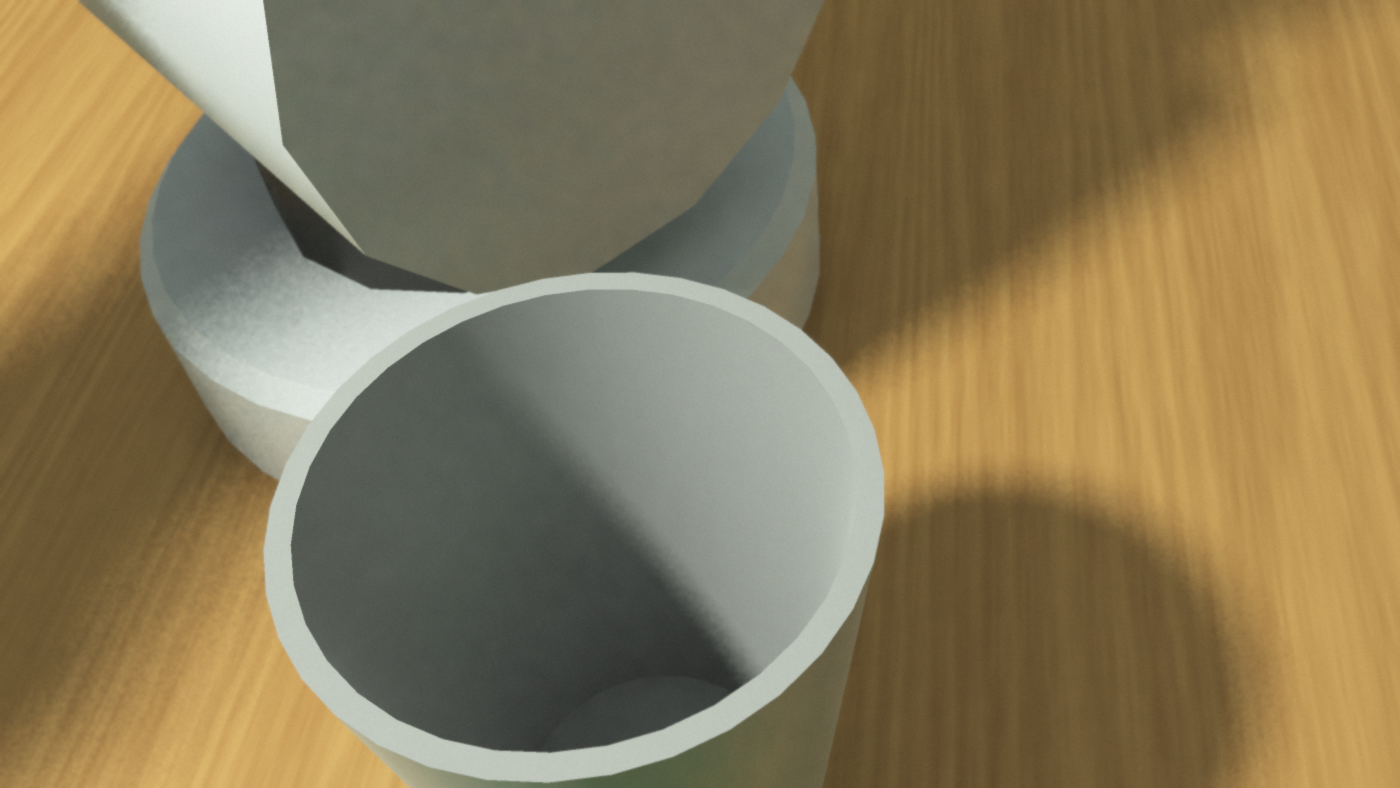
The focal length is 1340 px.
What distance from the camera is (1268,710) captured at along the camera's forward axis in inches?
8.39

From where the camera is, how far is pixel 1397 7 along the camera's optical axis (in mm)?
329

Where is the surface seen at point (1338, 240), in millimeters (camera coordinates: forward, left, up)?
(279, -133, 32)

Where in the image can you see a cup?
(584, 542)

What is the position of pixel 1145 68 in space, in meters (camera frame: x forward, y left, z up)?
(0.323, -0.107, 0.078)

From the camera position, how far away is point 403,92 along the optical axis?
18.0 cm

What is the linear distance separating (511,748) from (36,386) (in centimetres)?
15.0

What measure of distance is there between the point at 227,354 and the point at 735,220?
95 millimetres

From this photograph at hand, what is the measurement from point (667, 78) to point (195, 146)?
12.1 centimetres

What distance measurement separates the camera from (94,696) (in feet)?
0.774

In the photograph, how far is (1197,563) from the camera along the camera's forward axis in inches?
9.13

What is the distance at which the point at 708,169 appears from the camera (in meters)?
0.232

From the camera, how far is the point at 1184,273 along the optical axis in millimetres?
277

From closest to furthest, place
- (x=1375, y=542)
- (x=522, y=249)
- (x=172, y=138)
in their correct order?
(x=522, y=249)
(x=1375, y=542)
(x=172, y=138)

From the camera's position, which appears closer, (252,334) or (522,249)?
(522,249)

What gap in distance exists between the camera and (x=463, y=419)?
6.93 inches

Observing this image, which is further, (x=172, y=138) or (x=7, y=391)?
(x=172, y=138)

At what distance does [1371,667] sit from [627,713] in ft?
0.395
